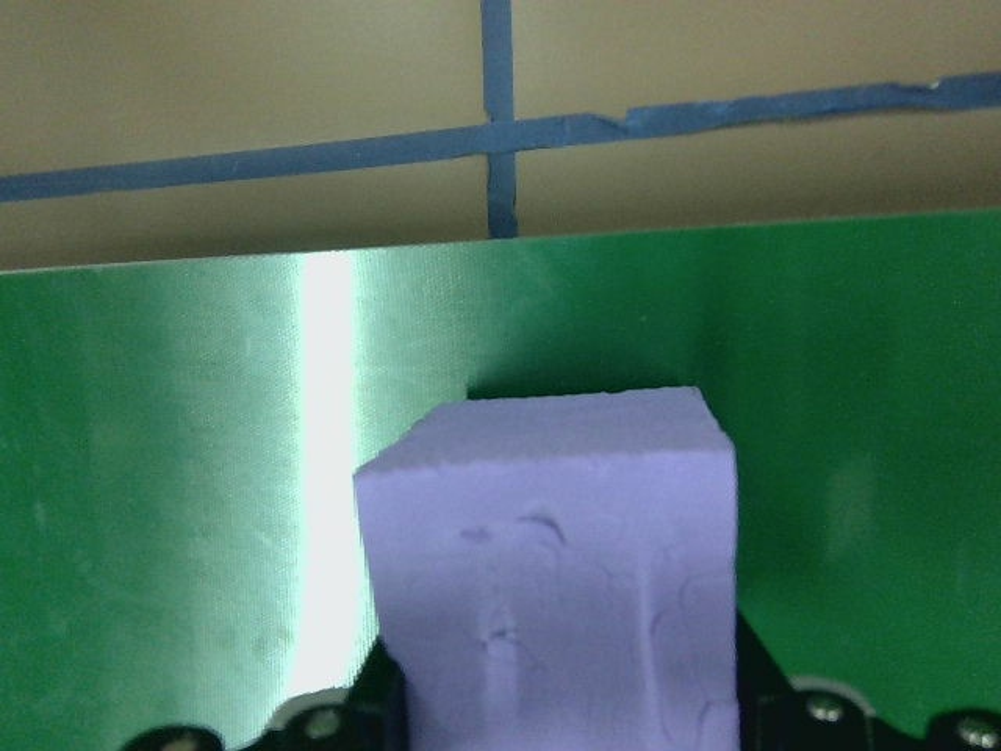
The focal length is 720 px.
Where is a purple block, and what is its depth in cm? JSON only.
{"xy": [551, 538], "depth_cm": 12.3}
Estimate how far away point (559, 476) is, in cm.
12.1
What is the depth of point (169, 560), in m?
0.206
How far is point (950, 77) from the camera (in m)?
0.214
